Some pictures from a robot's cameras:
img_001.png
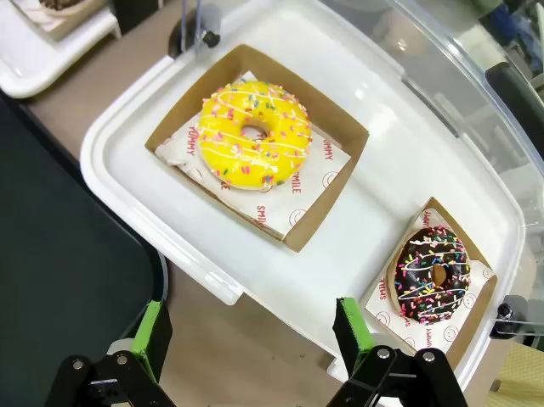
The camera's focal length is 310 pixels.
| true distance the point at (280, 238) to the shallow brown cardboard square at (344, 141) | 0.108 m |
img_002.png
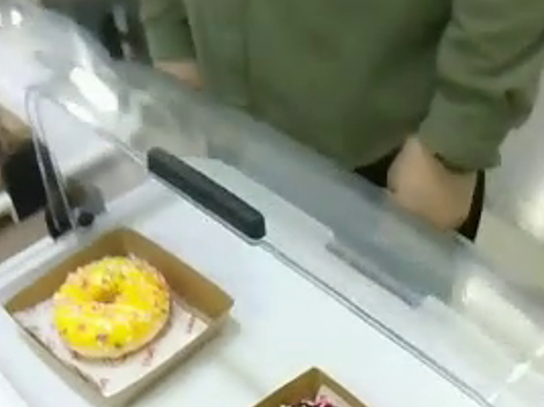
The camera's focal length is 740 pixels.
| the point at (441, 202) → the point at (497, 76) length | 0.118 m |
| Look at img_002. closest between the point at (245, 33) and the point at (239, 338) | the point at (239, 338) |
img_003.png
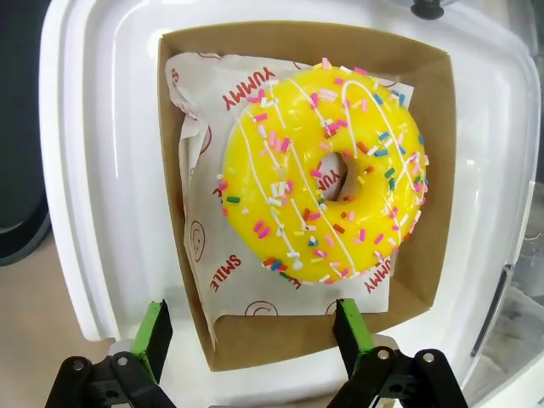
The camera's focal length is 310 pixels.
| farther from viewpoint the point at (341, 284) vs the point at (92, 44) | the point at (341, 284) |
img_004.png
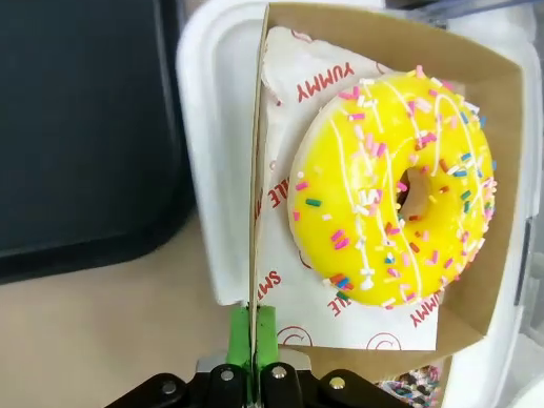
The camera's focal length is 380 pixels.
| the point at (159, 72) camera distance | 0.205 m |
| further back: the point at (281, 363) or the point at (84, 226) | the point at (84, 226) |
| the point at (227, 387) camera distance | 0.090 m |
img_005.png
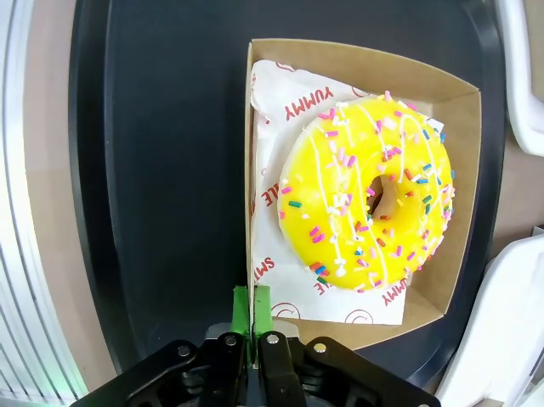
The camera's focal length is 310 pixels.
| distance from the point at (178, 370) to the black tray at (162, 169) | 0.093 m |
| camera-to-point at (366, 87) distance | 0.133 m |
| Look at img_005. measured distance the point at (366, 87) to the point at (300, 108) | 0.037 m |
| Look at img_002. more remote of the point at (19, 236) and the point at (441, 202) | the point at (19, 236) |
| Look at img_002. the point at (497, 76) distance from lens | 0.545 m |
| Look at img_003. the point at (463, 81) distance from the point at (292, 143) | 0.136 m |
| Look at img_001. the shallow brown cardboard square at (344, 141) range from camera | 0.272 m |
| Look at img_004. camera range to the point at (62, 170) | 0.210 m |
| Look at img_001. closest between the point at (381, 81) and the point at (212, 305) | the point at (212, 305) |
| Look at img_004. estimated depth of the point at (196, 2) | 0.200 m |
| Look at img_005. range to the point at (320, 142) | 0.115 m |
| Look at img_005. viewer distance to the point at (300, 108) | 0.125 m |
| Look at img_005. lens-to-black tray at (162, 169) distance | 0.142 m |
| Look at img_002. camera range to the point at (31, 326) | 0.623 m |
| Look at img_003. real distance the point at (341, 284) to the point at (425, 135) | 0.091 m |
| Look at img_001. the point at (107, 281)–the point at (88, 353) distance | 0.074 m |
